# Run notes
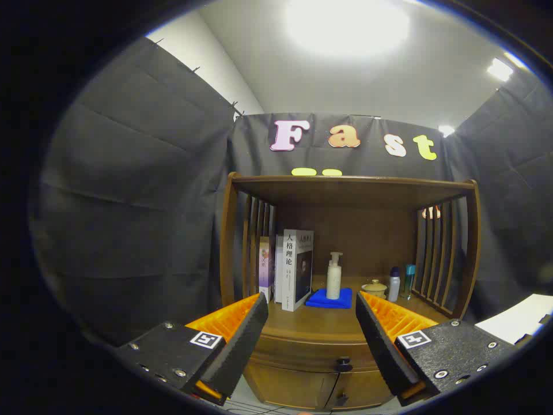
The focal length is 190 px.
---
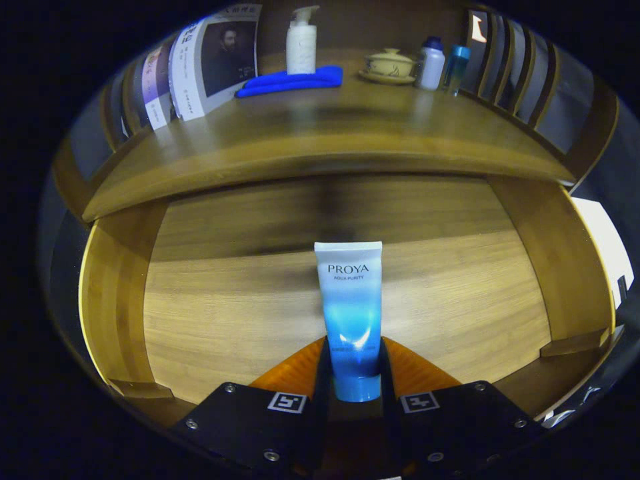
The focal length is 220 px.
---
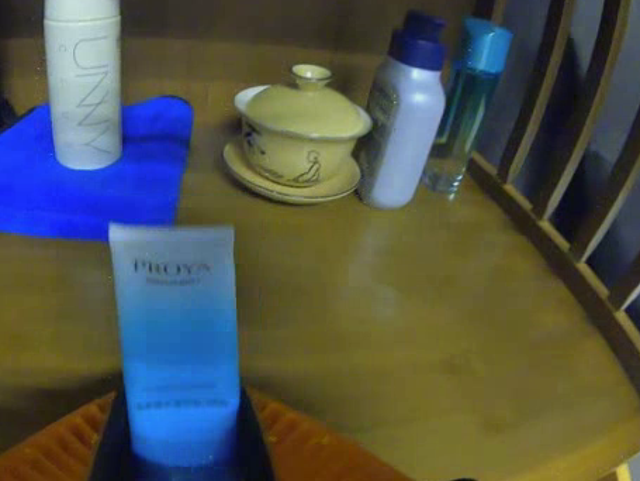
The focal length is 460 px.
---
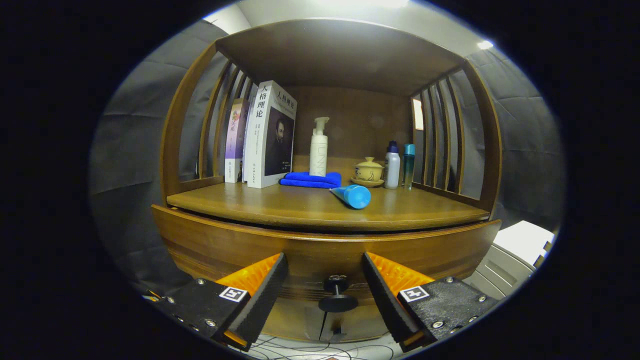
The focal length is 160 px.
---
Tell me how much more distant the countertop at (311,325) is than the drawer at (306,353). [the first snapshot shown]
8.7 centimetres.
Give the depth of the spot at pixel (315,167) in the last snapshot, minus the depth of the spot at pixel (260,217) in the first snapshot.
-14.4 centimetres.
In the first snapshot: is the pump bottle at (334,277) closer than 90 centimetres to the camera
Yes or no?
Yes.
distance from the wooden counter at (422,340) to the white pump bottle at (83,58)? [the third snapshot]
23.2 centimetres.
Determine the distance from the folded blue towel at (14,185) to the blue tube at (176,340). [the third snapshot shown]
15.1 centimetres.
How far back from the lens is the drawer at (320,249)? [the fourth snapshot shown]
14.2 centimetres.
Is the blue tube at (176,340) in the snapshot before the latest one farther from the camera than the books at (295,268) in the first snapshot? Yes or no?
No.
